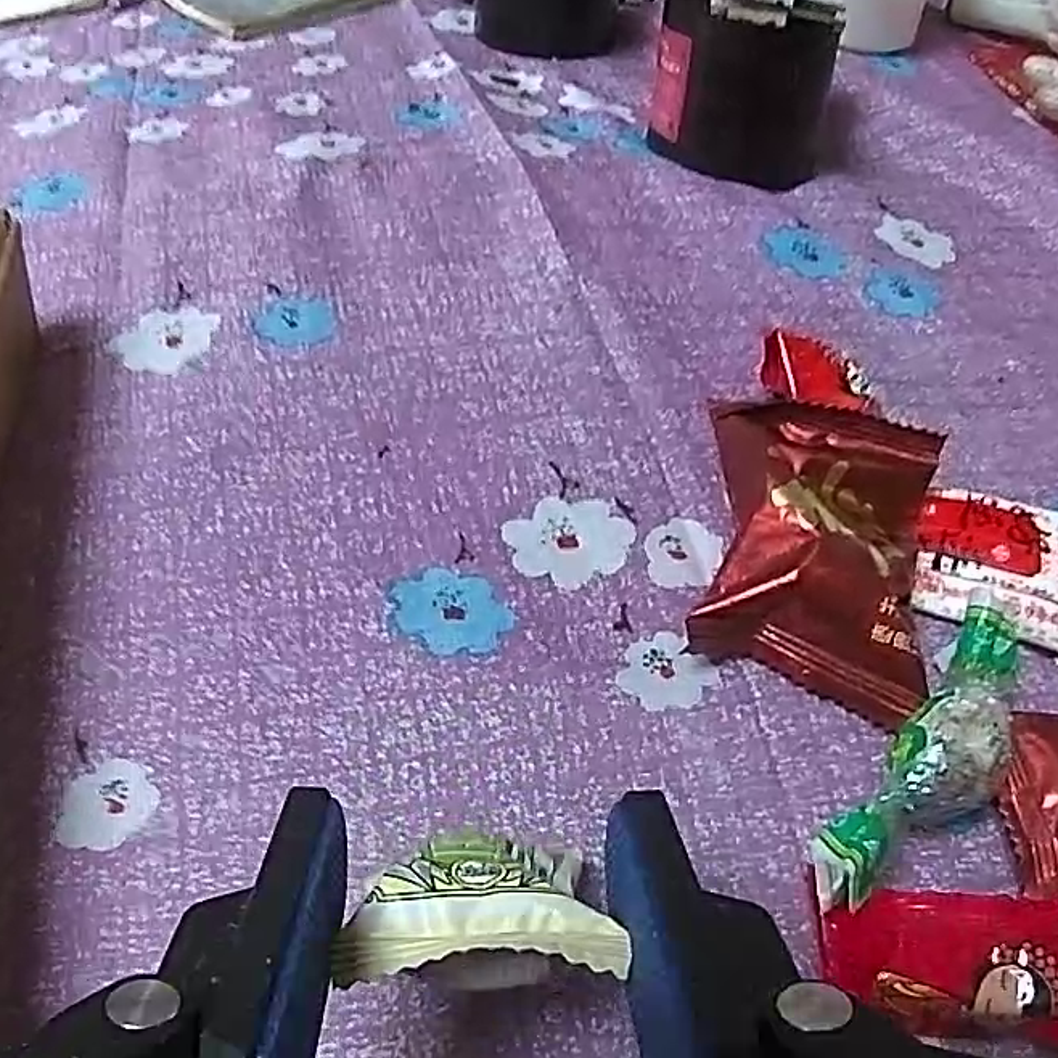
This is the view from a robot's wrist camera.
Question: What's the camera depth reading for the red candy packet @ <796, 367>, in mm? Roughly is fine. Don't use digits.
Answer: Two hundred twenty-two millimetres.

